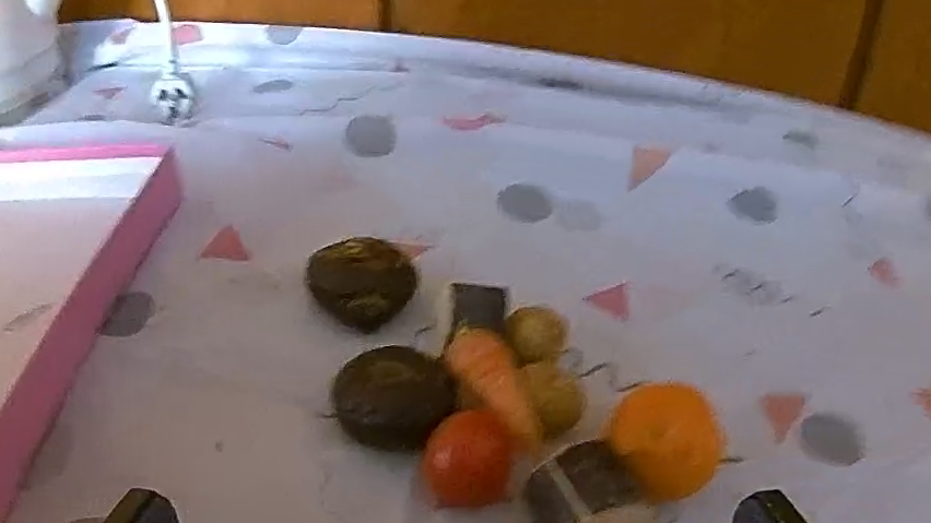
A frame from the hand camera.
Check whether the width of the red fruit is under 54 mm. Format: JSON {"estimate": true}
What distance is the carrot from the camera at? Use millimeters. Format: JSON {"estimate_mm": 231}
Estimate the distance from the camera to the red fruit. Use millimeters. Format: JSON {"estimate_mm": 205}
